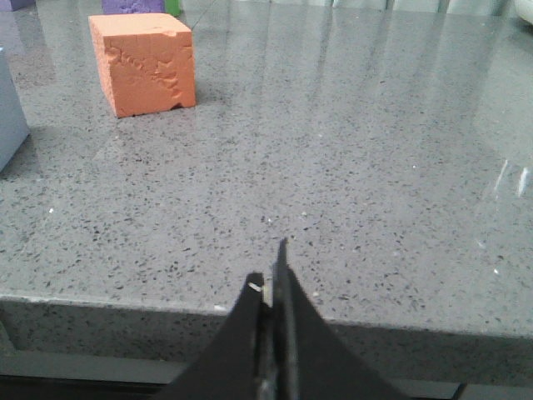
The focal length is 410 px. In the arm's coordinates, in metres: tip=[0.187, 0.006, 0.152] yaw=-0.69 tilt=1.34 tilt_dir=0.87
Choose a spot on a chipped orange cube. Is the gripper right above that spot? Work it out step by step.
Chipped orange cube: at (143, 50)
Spot straight below the gripper: (272, 395)
Gap right in the image ≈ -0.088 m
Gap up in the image ≈ 0.219 m
Image right, in the arm's axes = (cos(yaw), sin(yaw)) = (cos(-0.69), sin(-0.69)) = (0.771, -0.637)
Image up, in the arm's axes = (-sin(yaw), cos(yaw)) = (0.637, 0.771)
Move = gap right × image right + gap up × image up = -0.088 × (0.771, -0.637) + 0.219 × (0.637, 0.771) = (0.072, 0.225) m
Target = tip + move = (0.187, 0.006) + (0.072, 0.225) = (0.259, 0.231) m
Length of the move = √(0.072² + 0.225²) = 0.236 m
Lined up (within 0.02 m)? 0.236 ≥ 0.02, so no
